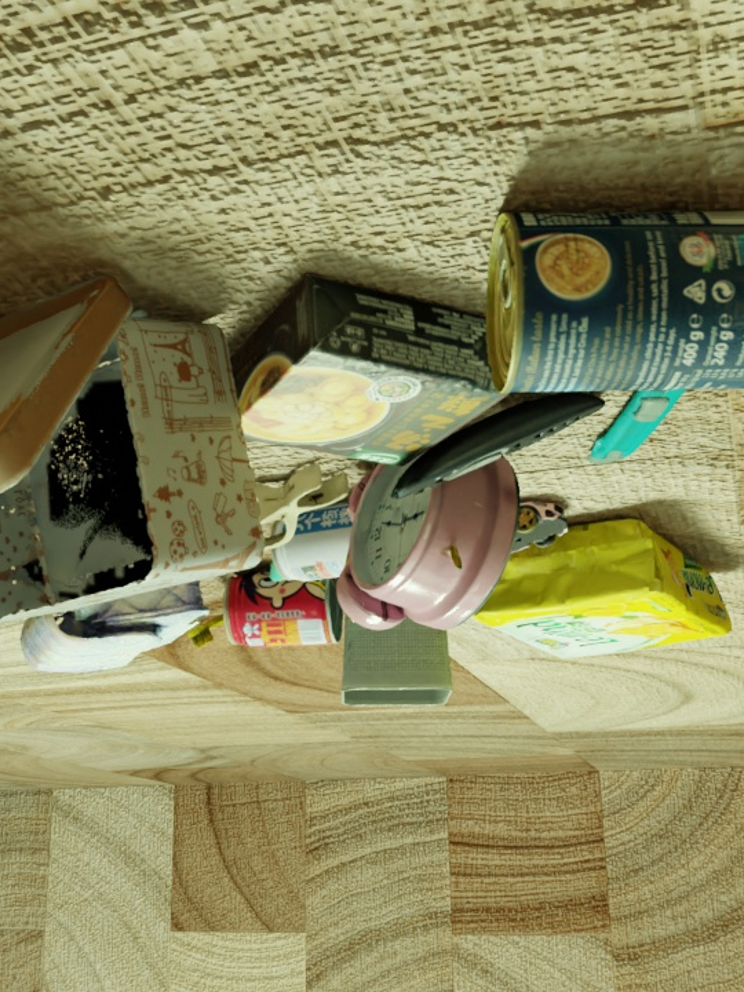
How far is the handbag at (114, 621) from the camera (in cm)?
107.2
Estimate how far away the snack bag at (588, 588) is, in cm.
103.3
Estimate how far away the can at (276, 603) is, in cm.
109.2
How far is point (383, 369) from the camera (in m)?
0.626
